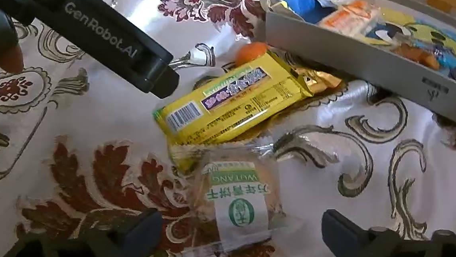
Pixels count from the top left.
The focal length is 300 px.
> closer to camera: the biscuit near [239, 198] or the yellow pack near [235, 98]?
Options: the biscuit | the yellow pack
the biscuit
> How much distance lies between the yellow pack near [235, 98] and the biscuit near [239, 198], point to point?
Options: 8.4 cm | 3.9 cm
8.4 cm
> Please, the length of the yellow pack near [235, 98]?
Options: 5.3 cm | 21.4 cm | 10.7 cm | 43.0 cm
10.7 cm
